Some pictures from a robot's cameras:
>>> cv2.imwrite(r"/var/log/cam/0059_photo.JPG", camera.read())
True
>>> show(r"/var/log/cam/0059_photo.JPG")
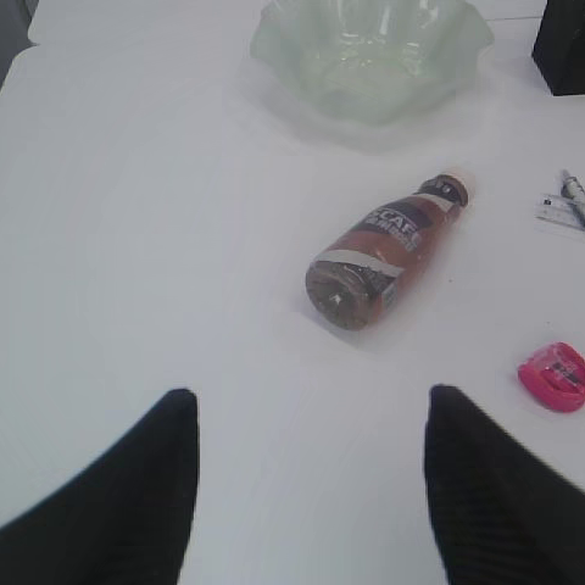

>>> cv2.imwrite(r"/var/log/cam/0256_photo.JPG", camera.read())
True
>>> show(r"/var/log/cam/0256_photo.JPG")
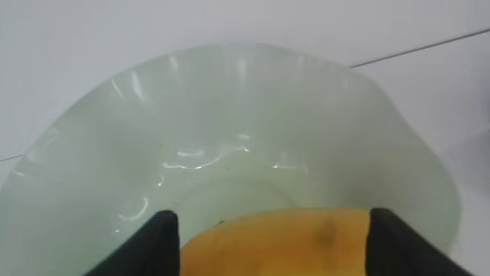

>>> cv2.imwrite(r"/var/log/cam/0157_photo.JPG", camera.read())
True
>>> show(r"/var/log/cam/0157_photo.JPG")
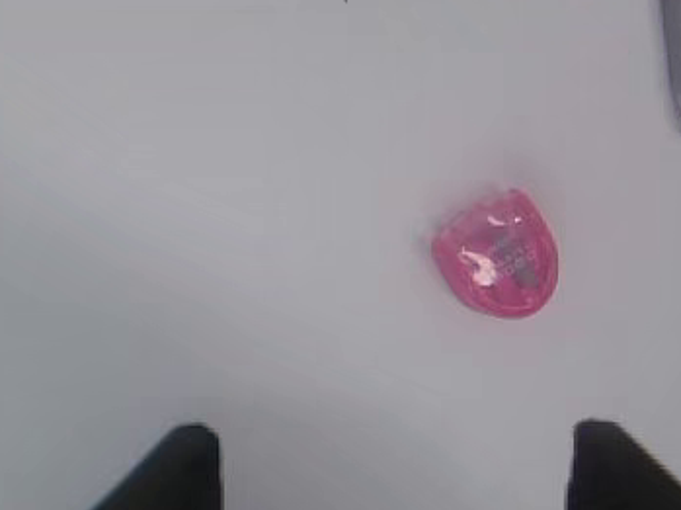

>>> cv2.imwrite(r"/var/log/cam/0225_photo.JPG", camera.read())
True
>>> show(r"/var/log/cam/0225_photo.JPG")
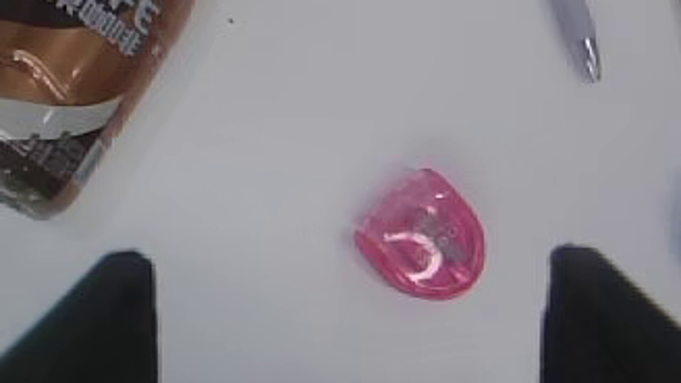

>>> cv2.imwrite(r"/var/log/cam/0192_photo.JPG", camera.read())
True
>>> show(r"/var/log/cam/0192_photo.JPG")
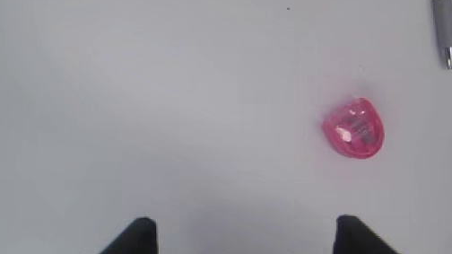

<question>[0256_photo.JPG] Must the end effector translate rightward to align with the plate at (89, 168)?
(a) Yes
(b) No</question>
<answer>b</answer>
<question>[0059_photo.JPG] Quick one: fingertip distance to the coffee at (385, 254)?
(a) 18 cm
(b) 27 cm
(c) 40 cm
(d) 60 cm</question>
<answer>b</answer>
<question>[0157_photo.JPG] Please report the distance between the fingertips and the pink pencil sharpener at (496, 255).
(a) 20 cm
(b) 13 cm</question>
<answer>a</answer>
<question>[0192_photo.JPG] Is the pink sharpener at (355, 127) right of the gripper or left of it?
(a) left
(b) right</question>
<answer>b</answer>
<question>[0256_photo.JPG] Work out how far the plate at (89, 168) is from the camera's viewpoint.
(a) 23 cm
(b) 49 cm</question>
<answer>a</answer>
